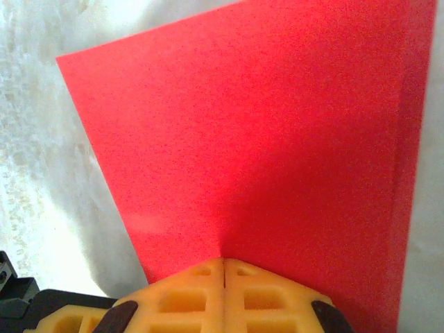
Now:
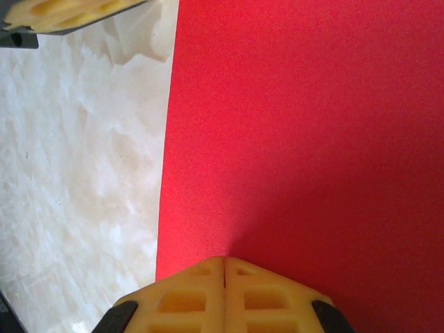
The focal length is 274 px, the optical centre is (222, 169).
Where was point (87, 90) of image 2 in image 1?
[97, 191]
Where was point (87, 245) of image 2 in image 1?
hidden
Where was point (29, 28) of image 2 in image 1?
moved
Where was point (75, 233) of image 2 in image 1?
hidden
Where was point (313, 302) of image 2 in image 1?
on the gripper
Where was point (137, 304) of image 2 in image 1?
on the gripper
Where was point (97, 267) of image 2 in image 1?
out of view
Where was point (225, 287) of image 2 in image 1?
on the gripper
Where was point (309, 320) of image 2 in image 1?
on the gripper
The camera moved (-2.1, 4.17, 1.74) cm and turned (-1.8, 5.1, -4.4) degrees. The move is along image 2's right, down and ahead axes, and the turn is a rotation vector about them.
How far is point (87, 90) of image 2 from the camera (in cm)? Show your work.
Match in image 1: (97, 191)
Lens distortion: small
With the camera's turn undone = (97, 191) rotated by (1.8, -5.1, 4.4) degrees = (65, 172)
Disparity in y = 172 - 90 = 82 px
Pixels from centre = 172 - 169 = 3 px
Depth = (focal length * move down - pixels from centre * move ahead) / disparity = (274 * 4.17 - 3 * 1.74) / 82 = (1142.58 - 5.22) / 82 = 1137.36 / 82 = 13.9 cm
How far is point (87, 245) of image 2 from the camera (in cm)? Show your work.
Match in image 1: hidden, so can't triangulate
Depth ≈ 16.3 cm
